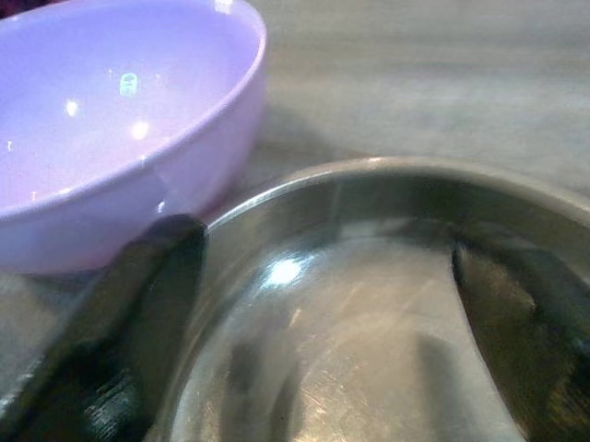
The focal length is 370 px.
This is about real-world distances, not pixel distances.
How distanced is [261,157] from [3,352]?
131 millimetres

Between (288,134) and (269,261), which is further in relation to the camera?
(288,134)

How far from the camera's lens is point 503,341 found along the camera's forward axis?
0.244 ft

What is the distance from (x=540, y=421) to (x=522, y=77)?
211 millimetres

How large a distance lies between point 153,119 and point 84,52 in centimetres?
4.5

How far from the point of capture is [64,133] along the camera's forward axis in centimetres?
18.3

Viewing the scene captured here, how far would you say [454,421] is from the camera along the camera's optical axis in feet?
0.337

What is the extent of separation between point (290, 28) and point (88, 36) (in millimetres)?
170

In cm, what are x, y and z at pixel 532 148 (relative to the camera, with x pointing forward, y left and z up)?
(17.6, -11.0, 3.1)

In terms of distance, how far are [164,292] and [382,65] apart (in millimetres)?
223

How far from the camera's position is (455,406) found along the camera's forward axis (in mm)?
105

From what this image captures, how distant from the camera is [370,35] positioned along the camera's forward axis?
0.917ft

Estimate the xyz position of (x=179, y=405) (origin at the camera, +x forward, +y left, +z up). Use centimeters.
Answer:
(11.2, 3.5, -5.7)

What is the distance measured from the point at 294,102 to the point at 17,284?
0.540 ft

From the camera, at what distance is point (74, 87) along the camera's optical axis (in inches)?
7.28

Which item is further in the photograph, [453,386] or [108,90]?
[108,90]

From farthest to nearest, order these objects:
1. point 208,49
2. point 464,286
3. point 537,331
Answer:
point 208,49
point 464,286
point 537,331

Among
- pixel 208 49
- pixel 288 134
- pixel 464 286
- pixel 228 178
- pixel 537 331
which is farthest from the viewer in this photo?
pixel 288 134

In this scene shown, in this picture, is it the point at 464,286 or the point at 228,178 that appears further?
the point at 228,178

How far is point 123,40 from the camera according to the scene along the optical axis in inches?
7.13

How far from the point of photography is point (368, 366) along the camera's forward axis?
11.5 centimetres

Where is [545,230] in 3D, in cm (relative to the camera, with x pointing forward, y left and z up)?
(11.6, -7.7, -0.5)

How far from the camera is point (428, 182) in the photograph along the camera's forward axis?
0.423 ft
